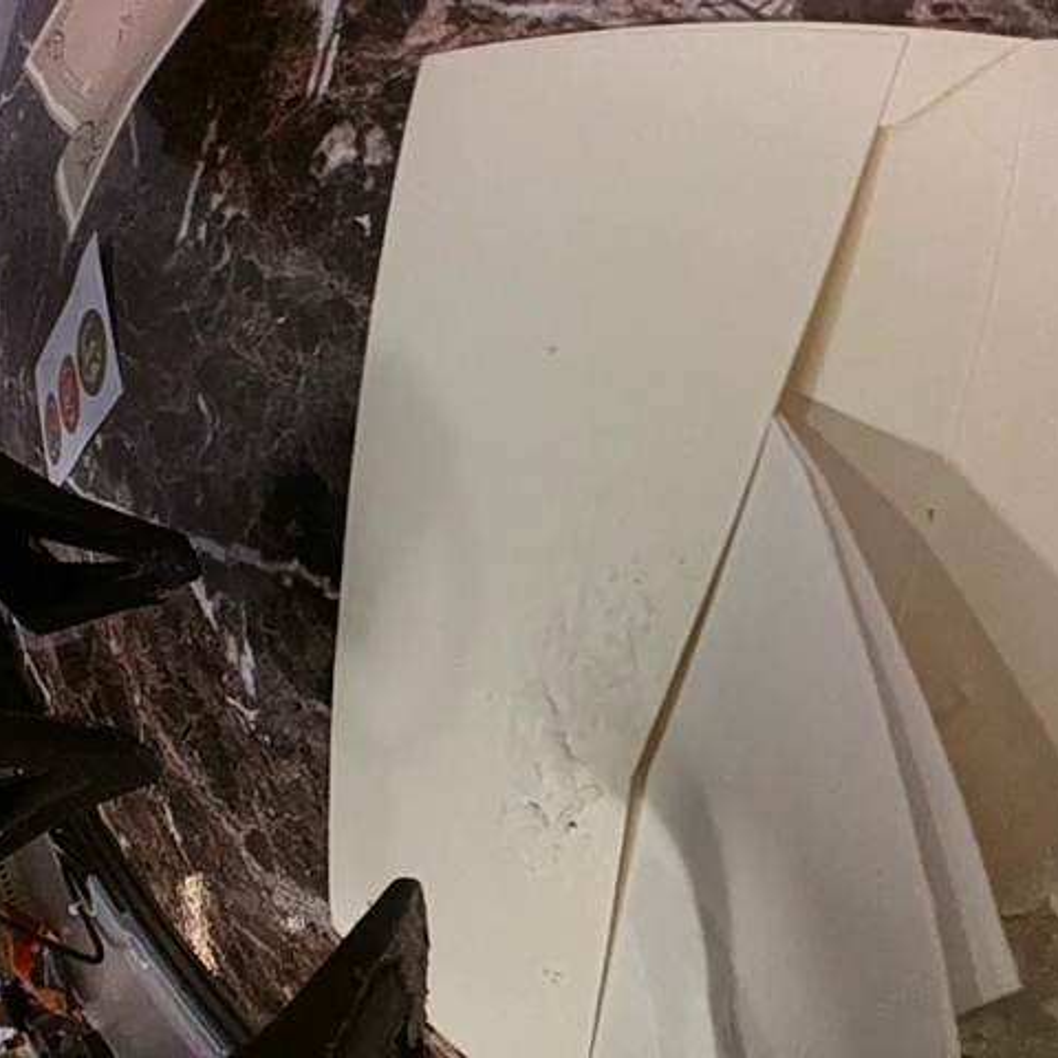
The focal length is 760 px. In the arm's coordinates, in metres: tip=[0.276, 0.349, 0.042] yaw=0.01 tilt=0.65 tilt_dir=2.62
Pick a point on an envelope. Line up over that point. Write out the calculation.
Envelope: pixel (664, 236)
Spot straight below the gripper: (670, 846)
Gap right in the image ≈ -0.002 m
Gap up in the image ≈ 0.092 m
Image right, in the arm's axes = (cos(yaw), sin(yaw)) = (cos(0.01), sin(0.01)) = (1.000, 0.010)
Image up, in the arm's axes = (-sin(yaw), cos(yaw)) = (-0.010, 1.000)
Move = gap right · image right + gap up · image up = -0.002 · (1.000, 0.010) + 0.092 · (-0.010, 1.000) = (-0.003, 0.092) m
Target = tip + move = (0.276, 0.349) + (-0.003, 0.092) = (0.273, 0.441) m
Length of the move = √((-0.003)² + 0.092²) = 0.092 m
Lined up already (within 0.02 m)? 0.092 ≥ 0.02, so no
